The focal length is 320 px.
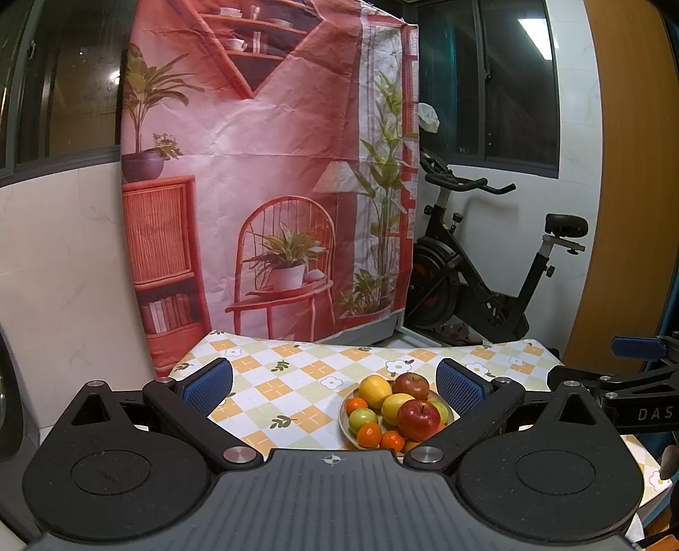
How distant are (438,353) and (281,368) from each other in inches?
14.33

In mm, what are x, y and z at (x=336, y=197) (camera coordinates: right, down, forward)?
(13, -336, 1168)

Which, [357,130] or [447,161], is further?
[447,161]

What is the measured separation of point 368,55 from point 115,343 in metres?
1.539

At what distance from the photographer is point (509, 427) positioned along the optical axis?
7.9 cm

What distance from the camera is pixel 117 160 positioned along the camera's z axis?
87.0cm

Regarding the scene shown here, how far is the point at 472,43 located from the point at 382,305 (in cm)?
177.0

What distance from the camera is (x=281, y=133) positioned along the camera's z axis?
0.944 metres

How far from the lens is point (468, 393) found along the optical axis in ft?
0.329

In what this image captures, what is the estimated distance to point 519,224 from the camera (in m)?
1.420

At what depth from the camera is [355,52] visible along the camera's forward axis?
0.999 m

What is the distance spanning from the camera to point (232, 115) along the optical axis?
0.819m

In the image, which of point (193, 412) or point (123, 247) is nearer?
point (193, 412)

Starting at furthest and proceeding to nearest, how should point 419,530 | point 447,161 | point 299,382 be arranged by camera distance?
point 447,161 → point 299,382 → point 419,530

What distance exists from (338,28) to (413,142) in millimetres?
642

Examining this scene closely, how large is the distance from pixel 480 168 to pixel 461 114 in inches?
18.38

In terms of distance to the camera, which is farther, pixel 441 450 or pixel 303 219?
pixel 303 219

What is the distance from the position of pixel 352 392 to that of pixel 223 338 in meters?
0.385

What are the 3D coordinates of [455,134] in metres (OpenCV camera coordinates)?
(0.775, -0.963, 1.743)

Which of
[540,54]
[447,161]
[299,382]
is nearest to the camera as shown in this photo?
[299,382]

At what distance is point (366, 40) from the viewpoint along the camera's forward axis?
1.011m

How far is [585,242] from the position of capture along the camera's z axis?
45.17 inches

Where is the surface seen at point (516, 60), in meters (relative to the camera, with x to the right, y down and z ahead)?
(1.029, -1.269, 1.214)
